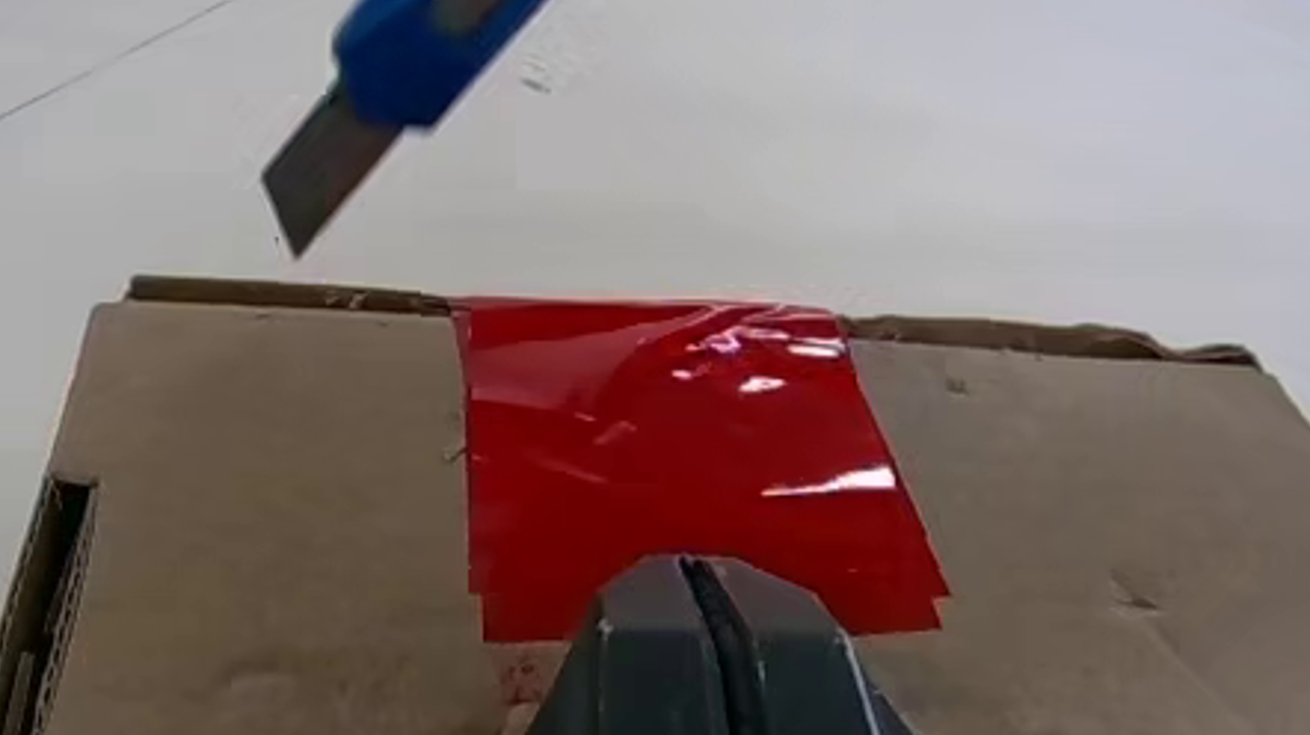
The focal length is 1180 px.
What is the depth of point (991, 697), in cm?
10.6
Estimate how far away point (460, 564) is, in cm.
10.7
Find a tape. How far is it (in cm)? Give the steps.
Position in the image: (686, 472)
Endpoints: (467, 472), (893, 461)
Size in pixels = sqrt((893 - 467)^2 + (472 - 461)^2) = 426 px
Physical size: about 4.6 cm
Distance = focal length * physical size / size in pixels = 1180 * 4.6 / 426 = 12.7 cm
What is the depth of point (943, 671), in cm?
10.7
